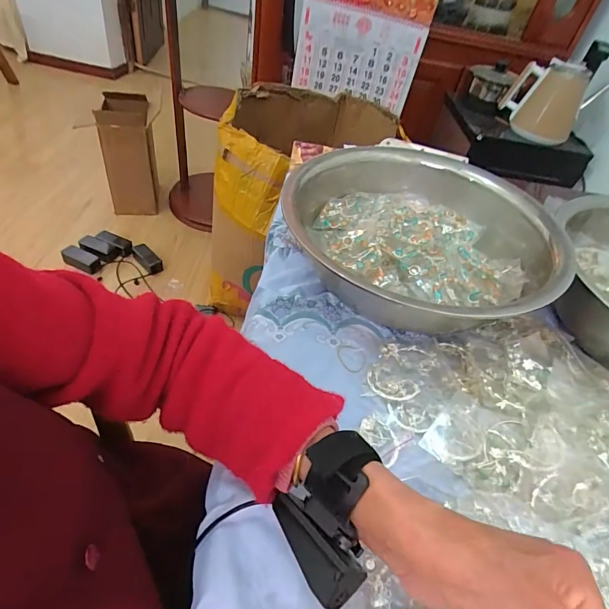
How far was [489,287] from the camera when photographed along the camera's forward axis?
0.490 metres

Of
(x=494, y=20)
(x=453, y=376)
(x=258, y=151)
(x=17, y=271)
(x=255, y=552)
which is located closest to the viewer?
(x=17, y=271)

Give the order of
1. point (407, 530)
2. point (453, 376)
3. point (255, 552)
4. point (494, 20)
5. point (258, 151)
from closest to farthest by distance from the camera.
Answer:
point (407, 530)
point (255, 552)
point (453, 376)
point (258, 151)
point (494, 20)

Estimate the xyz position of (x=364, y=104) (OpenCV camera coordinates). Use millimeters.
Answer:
(195, -652, 1269)

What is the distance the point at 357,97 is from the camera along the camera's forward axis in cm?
127.8

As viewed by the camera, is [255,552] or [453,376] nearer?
[255,552]

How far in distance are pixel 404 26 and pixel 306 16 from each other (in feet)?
0.964

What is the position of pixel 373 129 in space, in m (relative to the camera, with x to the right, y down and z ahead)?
(0.221, -0.560, 1.249)

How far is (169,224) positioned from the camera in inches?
73.00

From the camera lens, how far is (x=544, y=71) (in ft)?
3.170

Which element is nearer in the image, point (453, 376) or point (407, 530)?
point (407, 530)

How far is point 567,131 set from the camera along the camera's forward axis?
3.292ft

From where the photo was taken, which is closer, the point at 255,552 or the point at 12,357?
the point at 12,357

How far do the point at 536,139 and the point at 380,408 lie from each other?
999 mm

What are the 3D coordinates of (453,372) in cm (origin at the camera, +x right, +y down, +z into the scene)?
(15.9, 7.3, 41.7)

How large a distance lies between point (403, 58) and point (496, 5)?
28.6 centimetres

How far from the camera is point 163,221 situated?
1.857 metres

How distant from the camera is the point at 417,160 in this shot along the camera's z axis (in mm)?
585

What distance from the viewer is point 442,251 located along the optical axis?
0.501 metres

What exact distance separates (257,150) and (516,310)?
77.9 centimetres

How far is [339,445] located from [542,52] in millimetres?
1396

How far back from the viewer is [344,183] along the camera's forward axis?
0.633 metres

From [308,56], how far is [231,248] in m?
0.853
